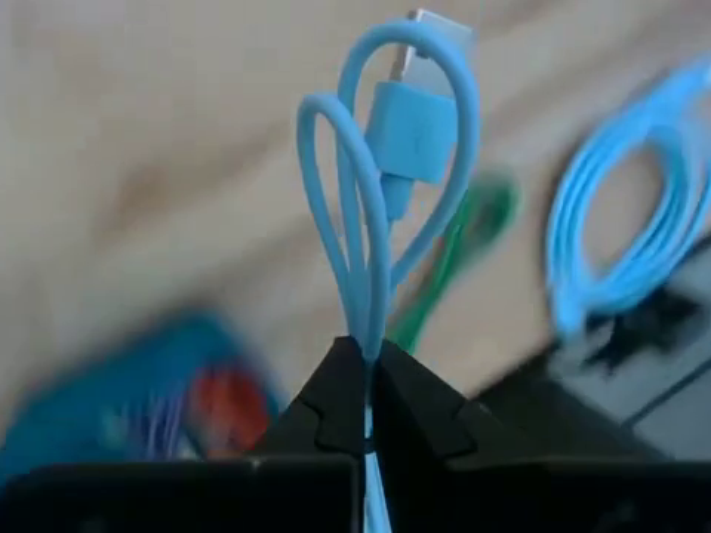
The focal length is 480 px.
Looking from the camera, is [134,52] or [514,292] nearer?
[134,52]

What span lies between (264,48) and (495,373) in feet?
0.883

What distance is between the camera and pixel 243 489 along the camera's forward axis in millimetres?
35

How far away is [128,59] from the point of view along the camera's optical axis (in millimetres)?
192

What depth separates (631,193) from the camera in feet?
1.154

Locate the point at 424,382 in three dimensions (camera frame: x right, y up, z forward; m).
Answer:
(0.011, -0.020, 0.082)

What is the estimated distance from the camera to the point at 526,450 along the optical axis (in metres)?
0.062

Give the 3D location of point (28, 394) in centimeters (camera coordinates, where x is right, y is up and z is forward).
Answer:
(-15.9, -6.3, 22.0)

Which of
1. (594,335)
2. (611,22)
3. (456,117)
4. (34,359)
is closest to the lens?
(456,117)

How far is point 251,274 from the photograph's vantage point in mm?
248

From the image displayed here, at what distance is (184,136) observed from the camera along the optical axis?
0.211m

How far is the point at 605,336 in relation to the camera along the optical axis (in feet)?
1.229

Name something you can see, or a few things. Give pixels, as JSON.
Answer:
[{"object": "short blue USB cable", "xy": [385, 163]}]

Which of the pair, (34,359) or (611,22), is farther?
(611,22)

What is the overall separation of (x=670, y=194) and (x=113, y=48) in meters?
0.373

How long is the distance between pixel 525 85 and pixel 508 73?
0.047ft

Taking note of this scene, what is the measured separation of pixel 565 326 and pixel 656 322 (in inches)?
2.67

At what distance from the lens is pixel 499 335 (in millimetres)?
346
